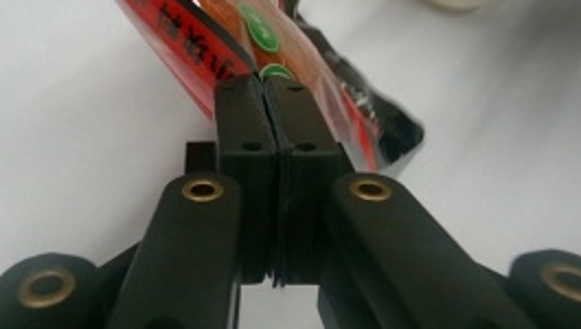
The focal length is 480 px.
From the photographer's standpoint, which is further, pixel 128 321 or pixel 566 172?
pixel 566 172

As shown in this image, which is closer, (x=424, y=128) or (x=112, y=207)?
(x=112, y=207)

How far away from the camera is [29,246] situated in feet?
0.54

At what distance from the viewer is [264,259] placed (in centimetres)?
8.8

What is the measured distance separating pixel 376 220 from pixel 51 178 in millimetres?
152

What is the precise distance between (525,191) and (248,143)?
0.17m

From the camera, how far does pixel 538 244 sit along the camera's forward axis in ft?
0.67

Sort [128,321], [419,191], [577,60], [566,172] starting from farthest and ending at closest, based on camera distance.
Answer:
[577,60] → [566,172] → [419,191] → [128,321]

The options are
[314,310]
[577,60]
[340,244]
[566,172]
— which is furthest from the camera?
[577,60]

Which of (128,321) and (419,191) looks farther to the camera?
(419,191)

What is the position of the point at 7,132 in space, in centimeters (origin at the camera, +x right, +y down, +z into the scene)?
(-11.9, -1.3, 18.5)

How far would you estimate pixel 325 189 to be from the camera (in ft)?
0.28

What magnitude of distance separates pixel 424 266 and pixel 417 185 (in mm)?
150

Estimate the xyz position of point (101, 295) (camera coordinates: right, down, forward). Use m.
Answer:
(-0.024, 0.017, 0.060)

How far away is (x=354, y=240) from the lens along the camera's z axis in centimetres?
7.0

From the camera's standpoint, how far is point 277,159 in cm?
8.4

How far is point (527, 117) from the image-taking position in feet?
0.79

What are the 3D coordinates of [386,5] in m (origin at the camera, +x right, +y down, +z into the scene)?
(0.053, -0.089, 0.269)

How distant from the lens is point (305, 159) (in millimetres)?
82

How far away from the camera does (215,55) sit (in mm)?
115

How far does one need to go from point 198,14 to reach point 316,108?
0.04 metres

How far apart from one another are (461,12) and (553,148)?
0.09 metres

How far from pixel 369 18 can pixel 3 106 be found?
0.19 m
